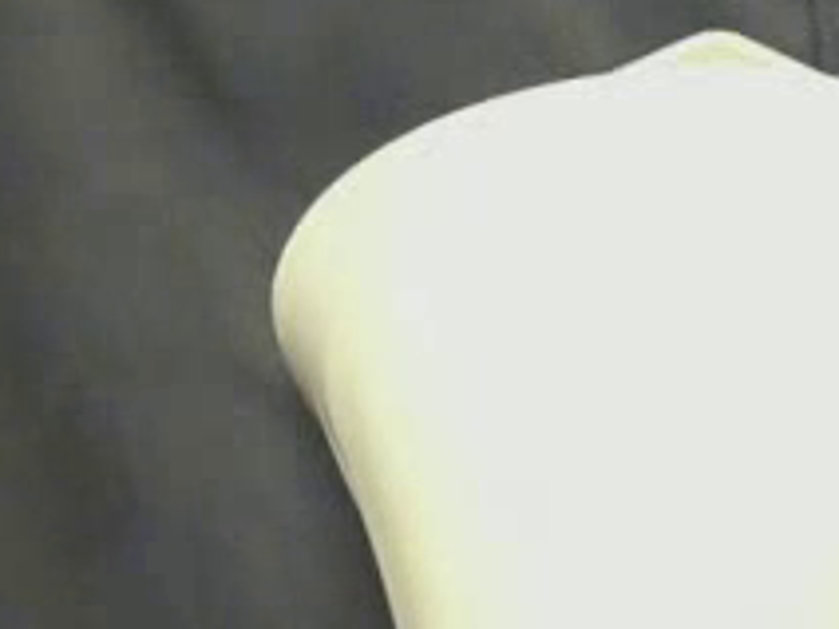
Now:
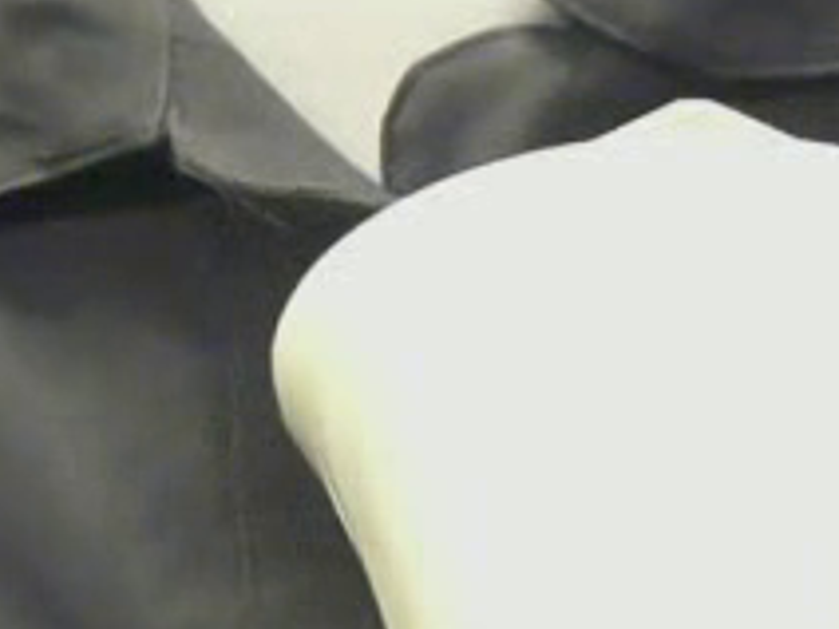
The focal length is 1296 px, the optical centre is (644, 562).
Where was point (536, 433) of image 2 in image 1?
moved
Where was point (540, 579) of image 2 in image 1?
moved
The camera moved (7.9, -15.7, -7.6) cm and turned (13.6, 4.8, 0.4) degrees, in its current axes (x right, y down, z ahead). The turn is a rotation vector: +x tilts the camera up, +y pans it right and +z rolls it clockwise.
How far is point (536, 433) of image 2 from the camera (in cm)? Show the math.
Same point in image 1: it moved, so can't triangulate
Estimated depth: about 12.4 cm
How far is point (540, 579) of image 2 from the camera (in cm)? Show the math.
Same point in image 1: it moved, so can't triangulate
Estimated depth: about 12.1 cm
